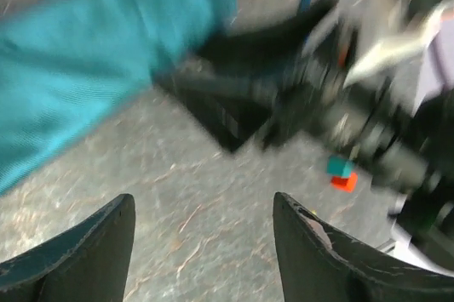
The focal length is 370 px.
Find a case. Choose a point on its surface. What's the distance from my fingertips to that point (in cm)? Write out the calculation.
Where the fingertips would meet: pixel (202, 199), depth ≈ 14.9 cm
Case: pixel (36, 93), depth ≈ 22.2 cm
Ahead = object depth - fingertip depth = 22.2 - 14.9 = 7.3 cm
Right of the fingertips ≈ -10.1 cm
Down from the fingertips ≈ -5.5 cm
Straight-line distance = √(ahead² + right² + down²) = √(7.3² + (-10.1)² + (-5.5)²) = 13.6 cm
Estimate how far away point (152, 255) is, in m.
0.329
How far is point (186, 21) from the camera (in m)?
0.285
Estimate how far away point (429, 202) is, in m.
0.260
